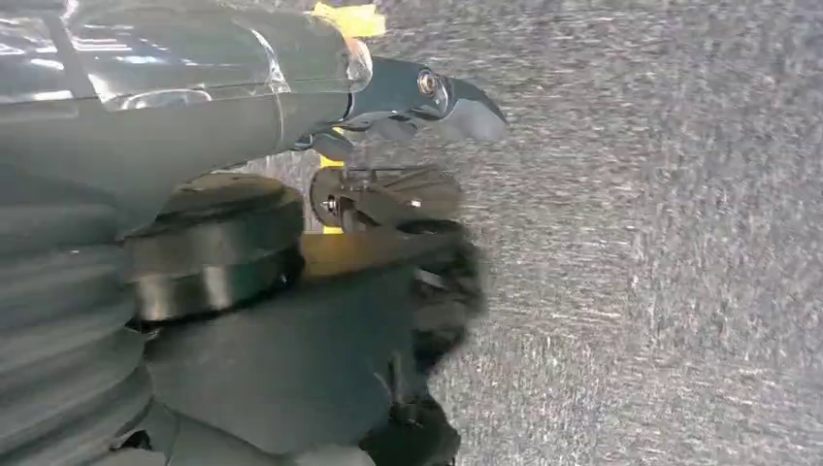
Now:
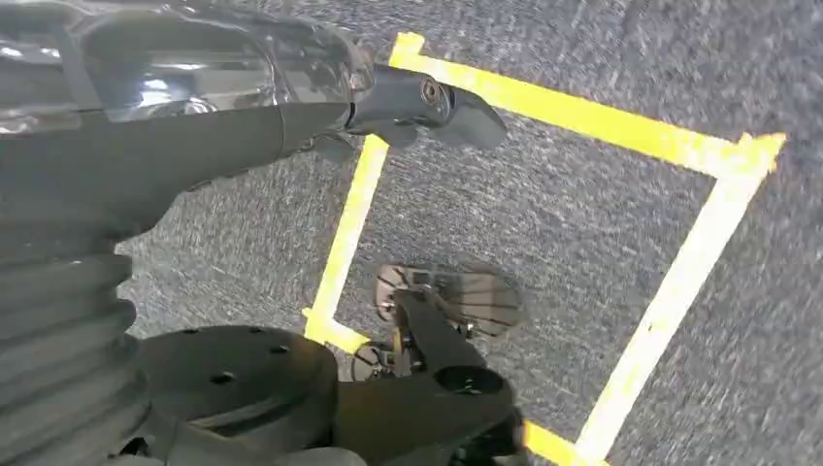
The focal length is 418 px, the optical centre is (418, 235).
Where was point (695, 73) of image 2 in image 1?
out of view
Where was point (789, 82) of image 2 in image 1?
out of view
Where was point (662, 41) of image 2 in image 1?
out of view
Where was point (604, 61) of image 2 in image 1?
out of view
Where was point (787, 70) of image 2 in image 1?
out of view
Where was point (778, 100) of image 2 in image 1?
out of view
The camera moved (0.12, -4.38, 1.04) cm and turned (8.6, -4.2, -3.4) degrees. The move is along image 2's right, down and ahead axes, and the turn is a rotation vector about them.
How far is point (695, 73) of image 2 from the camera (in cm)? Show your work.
In image 1: out of view, so can't triangulate
Depth by eye ≈ 44.5 cm
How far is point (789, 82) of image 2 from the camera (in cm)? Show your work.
In image 1: out of view, so can't triangulate
Depth by eye ≈ 42.2 cm
